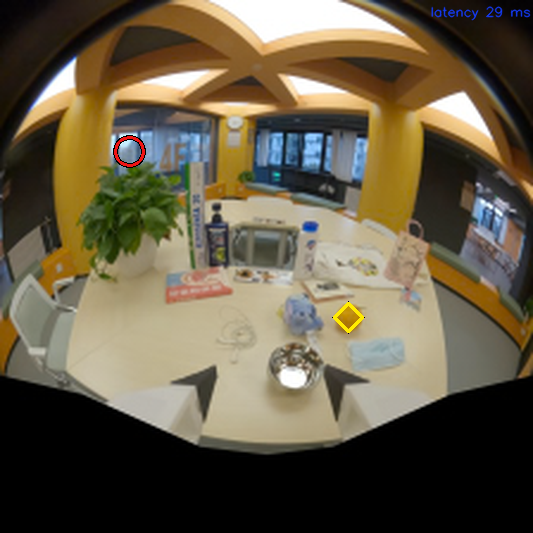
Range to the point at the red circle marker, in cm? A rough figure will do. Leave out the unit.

253

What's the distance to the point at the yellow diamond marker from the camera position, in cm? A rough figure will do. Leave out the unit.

50

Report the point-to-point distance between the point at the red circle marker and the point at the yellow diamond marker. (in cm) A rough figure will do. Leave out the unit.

391

